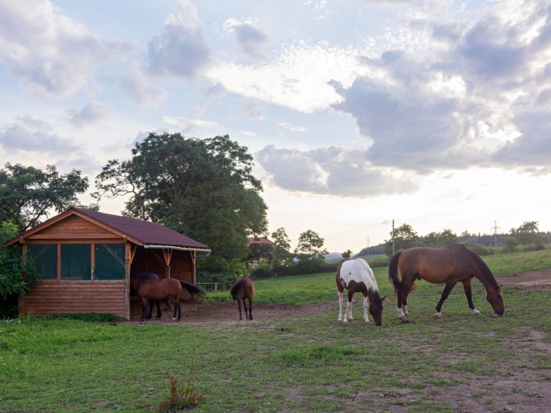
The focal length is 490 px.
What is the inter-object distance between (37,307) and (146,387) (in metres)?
10.8

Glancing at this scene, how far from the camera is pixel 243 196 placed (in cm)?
3396

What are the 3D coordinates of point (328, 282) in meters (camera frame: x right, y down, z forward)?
(3.37, 4.81, 31.09)

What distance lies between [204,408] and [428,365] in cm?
342

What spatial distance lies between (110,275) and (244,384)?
10243 millimetres

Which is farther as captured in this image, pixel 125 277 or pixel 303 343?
pixel 125 277

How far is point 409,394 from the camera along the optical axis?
5848mm

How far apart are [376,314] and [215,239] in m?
23.7

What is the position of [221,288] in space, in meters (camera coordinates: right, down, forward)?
(-3.40, 5.17, 31.00)

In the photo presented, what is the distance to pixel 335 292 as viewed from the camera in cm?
2141

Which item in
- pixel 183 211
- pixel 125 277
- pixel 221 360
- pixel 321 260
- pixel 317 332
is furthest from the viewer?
pixel 321 260

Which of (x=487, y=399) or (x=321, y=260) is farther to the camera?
(x=321, y=260)

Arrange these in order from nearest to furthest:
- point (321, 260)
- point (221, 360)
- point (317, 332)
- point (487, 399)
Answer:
point (487, 399)
point (221, 360)
point (317, 332)
point (321, 260)

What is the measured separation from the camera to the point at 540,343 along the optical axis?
27.2ft

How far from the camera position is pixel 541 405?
5316 millimetres

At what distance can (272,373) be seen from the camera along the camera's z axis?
7251 millimetres

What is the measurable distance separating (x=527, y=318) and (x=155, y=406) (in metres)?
8.53

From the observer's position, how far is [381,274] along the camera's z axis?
32059 mm

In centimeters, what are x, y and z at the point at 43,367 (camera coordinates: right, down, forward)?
(-404, 280, 861)

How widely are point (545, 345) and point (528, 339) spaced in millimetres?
604

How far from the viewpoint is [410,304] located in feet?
48.4

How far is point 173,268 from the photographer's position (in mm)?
23313

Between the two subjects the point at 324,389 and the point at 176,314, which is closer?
the point at 324,389
